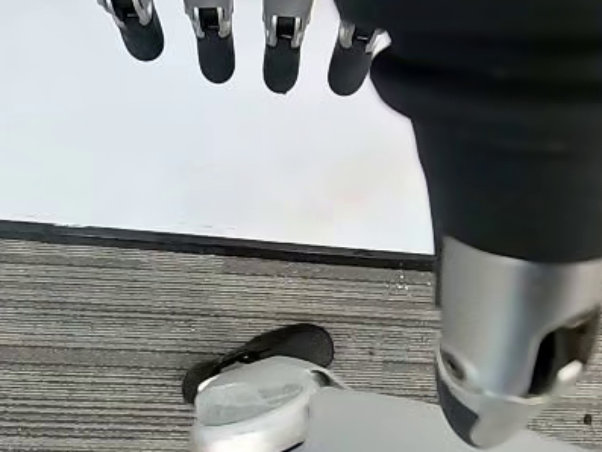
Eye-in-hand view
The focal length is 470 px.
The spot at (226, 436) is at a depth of 26 cm.
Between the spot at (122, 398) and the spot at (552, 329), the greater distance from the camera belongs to the spot at (122, 398).
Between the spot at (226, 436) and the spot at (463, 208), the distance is 23 cm.
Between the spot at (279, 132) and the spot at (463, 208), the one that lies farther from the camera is the spot at (279, 132).
